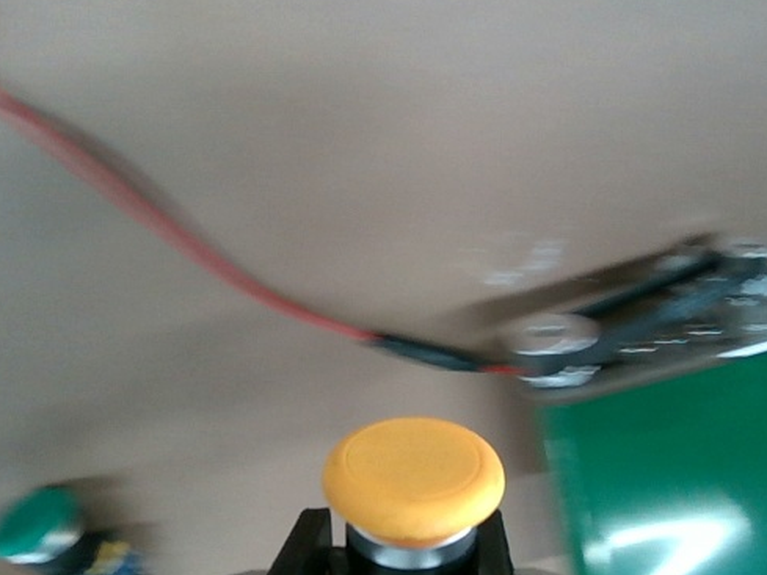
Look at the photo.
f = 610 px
Which side should I shove the green button at (49, 509) from, left or right, so it slides out of the frame across the closer side edge? Return JSON.
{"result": "right"}
To slide the green button at (49, 509) toward the centre of the photo, which side of it should I push, right or left? Return JSON.
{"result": "left"}
